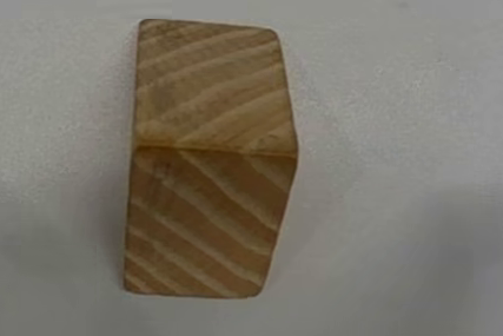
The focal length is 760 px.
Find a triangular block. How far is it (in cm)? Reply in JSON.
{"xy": [209, 158], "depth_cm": 11.1}
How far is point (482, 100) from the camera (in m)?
0.138
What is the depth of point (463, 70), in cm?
13.8
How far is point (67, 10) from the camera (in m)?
0.133
